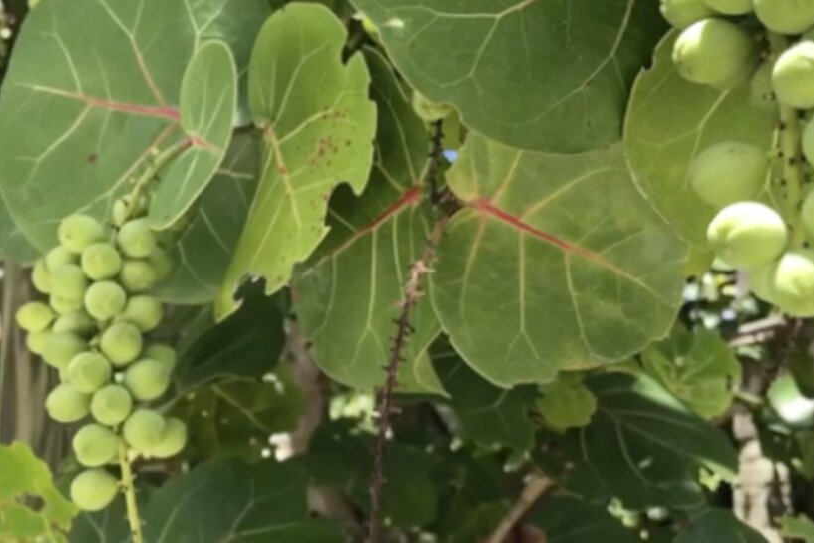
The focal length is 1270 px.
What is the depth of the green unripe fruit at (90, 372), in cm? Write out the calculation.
Edges: (64, 373), (112, 372)
True span ≈ 2.5 cm
Span in the image = √((112 − 64)² + (373 − 372)²) = 48 px
Distance = focal length × true span ÷ span in the image = 1270 × 2.5 ÷ 48 = 66.1 cm
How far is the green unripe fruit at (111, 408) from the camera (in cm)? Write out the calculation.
Edges: (89, 405), (133, 405)
True span ≈ 2.3 cm
Span in the image = 133 − 89 = 44 px
Distance = focal length × true span ÷ span in the image = 1270 × 2.3 ÷ 44 = 66.4 cm
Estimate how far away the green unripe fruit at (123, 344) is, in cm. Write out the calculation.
Edges: (106, 358), (137, 328)
True span ≈ 2.3 cm
Span in the image = √((137 − 106)² + (358 − 328)²) = 43 px
Distance = focal length × true span ÷ span in the image = 1270 × 2.3 ÷ 43 = 67.9 cm
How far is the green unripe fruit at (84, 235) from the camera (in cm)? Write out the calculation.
Edges: (57, 233), (105, 233)
True span ≈ 2.6 cm
Span in the image = 105 − 57 = 48 px
Distance = focal length × true span ÷ span in the image = 1270 × 2.6 ÷ 48 = 68.8 cm
